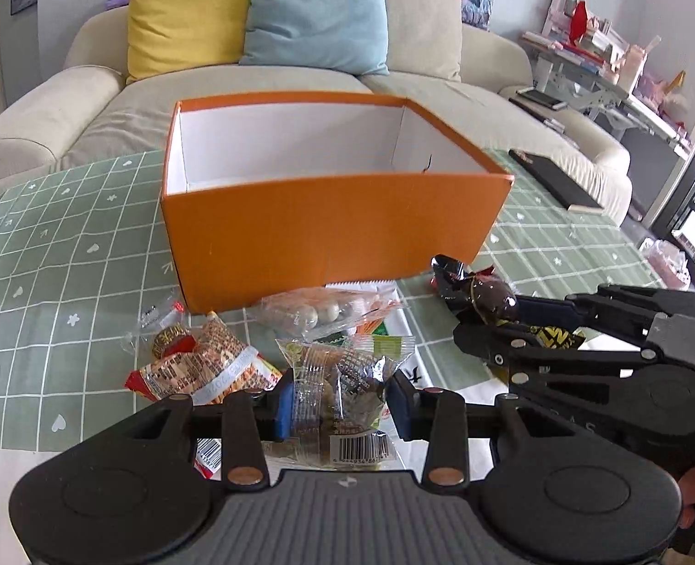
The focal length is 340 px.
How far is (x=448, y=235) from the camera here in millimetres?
302

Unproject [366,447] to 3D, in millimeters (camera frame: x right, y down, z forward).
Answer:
(7, 62, 118)

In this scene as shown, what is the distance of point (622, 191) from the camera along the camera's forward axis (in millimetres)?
944

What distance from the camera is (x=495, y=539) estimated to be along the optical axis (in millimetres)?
41

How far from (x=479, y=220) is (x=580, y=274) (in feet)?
0.737

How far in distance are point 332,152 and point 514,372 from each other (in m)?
0.377

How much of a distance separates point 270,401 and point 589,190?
1150mm

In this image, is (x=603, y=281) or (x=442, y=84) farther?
(x=442, y=84)

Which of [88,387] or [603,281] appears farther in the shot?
[603,281]

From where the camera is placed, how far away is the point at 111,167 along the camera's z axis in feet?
1.310

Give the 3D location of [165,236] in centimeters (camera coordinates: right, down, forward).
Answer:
(-18.8, -4.9, 31.8)

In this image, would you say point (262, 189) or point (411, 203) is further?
point (411, 203)

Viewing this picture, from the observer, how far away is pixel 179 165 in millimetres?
302

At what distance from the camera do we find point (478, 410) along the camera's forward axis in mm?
89

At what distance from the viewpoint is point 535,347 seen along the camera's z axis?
0.130m

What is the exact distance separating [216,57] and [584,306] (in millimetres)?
1065

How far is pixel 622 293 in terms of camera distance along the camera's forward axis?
14.9cm

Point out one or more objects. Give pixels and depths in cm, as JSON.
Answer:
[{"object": "orange cracker pack", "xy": [208, 365], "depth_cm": 18.1}, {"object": "open orange box", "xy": [327, 228], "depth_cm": 24.3}]
